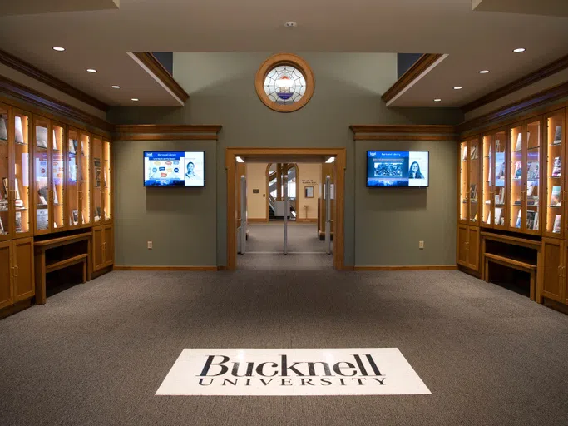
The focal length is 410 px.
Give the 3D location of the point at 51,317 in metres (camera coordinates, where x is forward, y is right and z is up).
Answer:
(4.55, -2.57, -1.15)

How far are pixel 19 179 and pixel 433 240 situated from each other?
643cm

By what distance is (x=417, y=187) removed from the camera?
7385 millimetres

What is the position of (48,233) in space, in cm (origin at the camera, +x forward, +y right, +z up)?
(534, -305, -27)

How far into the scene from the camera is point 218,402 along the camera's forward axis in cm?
267

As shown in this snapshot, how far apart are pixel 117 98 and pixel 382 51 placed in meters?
4.37

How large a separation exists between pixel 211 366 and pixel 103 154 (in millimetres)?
5001

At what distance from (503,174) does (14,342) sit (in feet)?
20.9

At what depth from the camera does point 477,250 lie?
6.59 metres

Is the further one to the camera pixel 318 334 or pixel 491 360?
pixel 318 334

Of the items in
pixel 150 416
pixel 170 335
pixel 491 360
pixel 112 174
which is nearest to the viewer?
pixel 150 416

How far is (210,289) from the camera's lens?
5883 mm

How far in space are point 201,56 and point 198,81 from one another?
1.57 feet

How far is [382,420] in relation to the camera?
8.06 ft

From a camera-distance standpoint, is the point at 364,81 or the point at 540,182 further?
the point at 364,81

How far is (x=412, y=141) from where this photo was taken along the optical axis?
7.39 meters

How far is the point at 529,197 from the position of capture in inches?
213

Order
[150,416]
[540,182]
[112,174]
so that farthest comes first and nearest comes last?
[112,174]
[540,182]
[150,416]

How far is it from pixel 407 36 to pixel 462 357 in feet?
10.1

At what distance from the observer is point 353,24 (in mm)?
3898

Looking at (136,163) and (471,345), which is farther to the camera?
(136,163)

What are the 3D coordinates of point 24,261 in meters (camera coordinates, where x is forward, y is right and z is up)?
(4.79, -3.02, -0.57)

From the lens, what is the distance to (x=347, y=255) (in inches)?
294
